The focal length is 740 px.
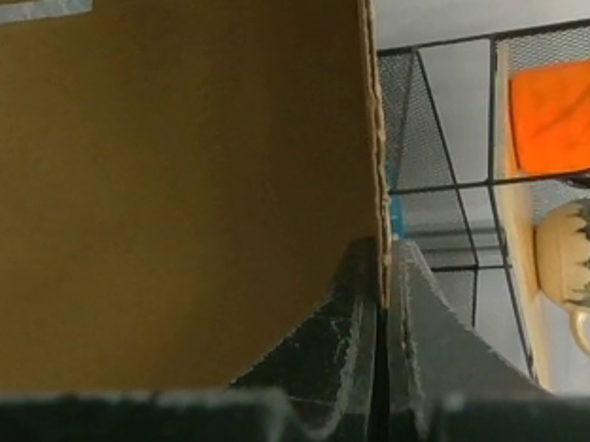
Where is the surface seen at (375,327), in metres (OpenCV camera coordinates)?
(0.011, 0.014, 0.098)

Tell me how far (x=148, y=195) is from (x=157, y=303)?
2.7 cm

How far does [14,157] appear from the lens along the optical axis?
0.667 ft

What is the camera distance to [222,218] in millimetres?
190

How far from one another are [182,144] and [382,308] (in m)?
0.102

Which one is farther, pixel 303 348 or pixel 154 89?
pixel 154 89

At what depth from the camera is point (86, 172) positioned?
19.9cm

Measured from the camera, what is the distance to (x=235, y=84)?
0.616 ft

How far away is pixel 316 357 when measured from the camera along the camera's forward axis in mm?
88

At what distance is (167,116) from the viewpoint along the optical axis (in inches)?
7.63

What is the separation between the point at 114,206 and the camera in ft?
0.646

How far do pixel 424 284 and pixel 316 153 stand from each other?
0.070 m

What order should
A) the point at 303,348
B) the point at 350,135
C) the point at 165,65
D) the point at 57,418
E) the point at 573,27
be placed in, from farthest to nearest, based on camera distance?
1. the point at 573,27
2. the point at 165,65
3. the point at 350,135
4. the point at 303,348
5. the point at 57,418

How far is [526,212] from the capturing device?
576 mm

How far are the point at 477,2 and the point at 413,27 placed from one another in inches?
2.53

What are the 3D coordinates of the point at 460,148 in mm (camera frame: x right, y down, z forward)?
(154, -68, 673)

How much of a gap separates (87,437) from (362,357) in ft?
0.183

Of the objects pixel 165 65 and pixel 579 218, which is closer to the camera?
pixel 165 65

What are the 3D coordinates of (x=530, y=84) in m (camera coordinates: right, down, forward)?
(0.171, -0.099, 0.516)

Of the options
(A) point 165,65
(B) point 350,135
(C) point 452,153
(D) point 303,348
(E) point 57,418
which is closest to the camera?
(E) point 57,418

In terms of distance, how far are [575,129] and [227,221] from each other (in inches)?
14.77

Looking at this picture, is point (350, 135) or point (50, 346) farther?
point (50, 346)

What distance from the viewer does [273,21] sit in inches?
7.19
